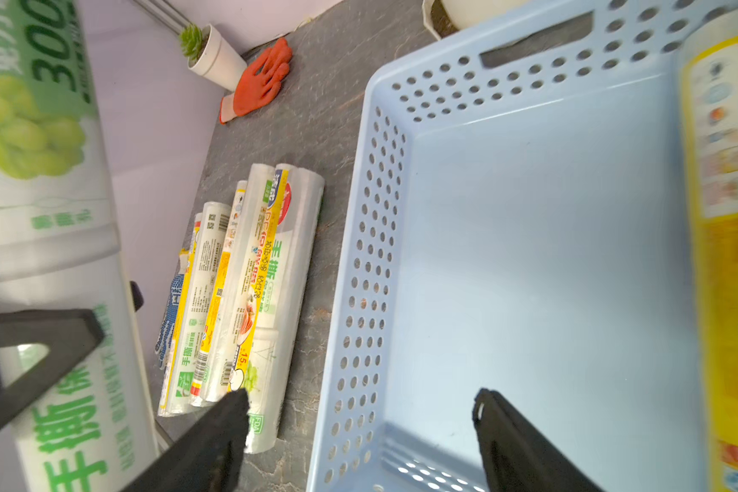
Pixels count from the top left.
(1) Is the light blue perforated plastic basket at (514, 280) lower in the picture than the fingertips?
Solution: No
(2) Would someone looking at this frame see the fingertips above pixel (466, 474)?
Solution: Yes
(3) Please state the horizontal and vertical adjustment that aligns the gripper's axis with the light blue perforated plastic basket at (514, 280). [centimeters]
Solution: Right: 12 centimeters; down: 3 centimeters
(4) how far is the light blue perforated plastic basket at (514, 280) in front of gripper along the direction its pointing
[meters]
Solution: ~0.13 meters
